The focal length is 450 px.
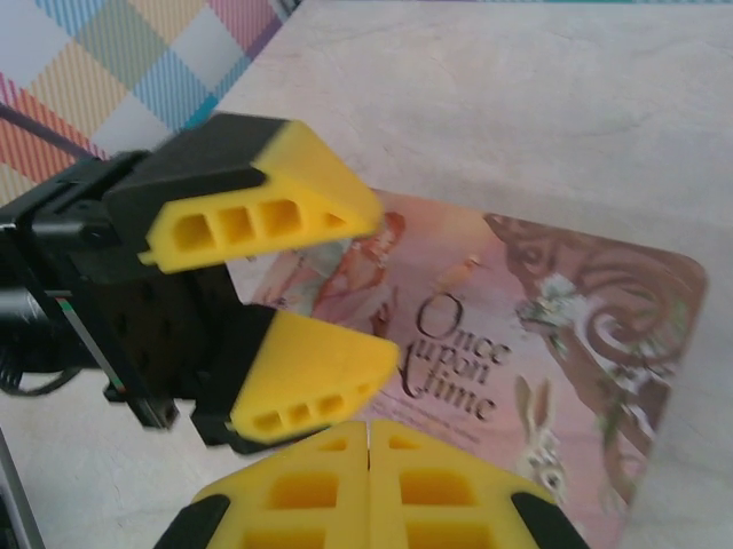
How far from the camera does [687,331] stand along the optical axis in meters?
0.193

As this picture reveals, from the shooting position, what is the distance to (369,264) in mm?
285

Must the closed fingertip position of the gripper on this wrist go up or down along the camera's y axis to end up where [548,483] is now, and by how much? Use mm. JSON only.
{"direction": "down", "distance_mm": 53}

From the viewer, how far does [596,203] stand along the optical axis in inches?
12.97

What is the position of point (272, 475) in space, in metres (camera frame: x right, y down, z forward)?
(-0.014, 0.031, 0.070)

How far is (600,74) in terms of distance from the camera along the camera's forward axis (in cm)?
38.0

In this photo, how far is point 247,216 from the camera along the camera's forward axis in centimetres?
12.4

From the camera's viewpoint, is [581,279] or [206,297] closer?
[206,297]

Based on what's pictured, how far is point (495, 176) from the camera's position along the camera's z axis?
0.379 metres

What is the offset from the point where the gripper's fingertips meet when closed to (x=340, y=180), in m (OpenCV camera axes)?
(-0.007, -0.062, 0.034)

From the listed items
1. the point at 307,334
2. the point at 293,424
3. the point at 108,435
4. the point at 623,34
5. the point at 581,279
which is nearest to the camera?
the point at 293,424

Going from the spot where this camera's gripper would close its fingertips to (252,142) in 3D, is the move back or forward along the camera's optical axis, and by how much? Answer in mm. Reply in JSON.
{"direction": "forward", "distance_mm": 30}

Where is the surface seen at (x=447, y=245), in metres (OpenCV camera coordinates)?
(0.051, -0.018, 0.267)

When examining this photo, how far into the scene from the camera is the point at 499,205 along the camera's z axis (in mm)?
365

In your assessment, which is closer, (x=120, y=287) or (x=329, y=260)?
(x=120, y=287)

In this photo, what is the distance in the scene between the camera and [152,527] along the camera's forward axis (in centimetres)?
36.8

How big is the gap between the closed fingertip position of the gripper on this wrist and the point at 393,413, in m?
0.147

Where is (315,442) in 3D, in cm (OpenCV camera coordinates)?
(-0.8, 3.0, 8.1)

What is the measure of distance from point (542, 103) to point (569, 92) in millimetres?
23

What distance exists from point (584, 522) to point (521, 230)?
0.143 meters

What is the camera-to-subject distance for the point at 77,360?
14.9cm

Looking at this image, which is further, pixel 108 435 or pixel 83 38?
pixel 83 38

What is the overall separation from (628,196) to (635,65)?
5.16 inches

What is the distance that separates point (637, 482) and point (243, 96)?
627mm

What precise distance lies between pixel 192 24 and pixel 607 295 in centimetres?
68.9

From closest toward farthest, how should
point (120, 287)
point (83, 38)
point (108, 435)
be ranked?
1. point (120, 287)
2. point (108, 435)
3. point (83, 38)

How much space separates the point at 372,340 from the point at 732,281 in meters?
0.240
